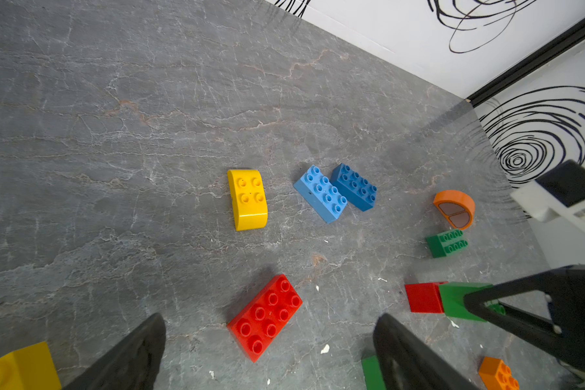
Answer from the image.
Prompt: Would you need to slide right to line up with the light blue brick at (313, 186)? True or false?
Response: true

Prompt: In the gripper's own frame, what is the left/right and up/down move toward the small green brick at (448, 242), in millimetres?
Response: To center the small green brick at (448, 242) on the tool axis, the gripper moves 273 millimetres to the right and 121 millimetres down.

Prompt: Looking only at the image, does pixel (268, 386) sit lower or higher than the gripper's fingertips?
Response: Pixel (268, 386) is lower in the image.

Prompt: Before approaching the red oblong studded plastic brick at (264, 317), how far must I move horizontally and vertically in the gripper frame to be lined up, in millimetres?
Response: It's 6 millimetres to the left and 79 millimetres down.

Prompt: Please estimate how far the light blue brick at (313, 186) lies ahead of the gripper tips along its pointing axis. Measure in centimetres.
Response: 17.8 centimetres ahead.

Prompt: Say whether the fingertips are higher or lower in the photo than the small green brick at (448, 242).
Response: The fingertips are lower in the photo.

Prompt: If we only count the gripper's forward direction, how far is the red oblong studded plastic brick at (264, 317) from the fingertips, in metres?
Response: 0.058 metres more.

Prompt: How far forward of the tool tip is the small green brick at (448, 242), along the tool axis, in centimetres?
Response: 20.7 centimetres.

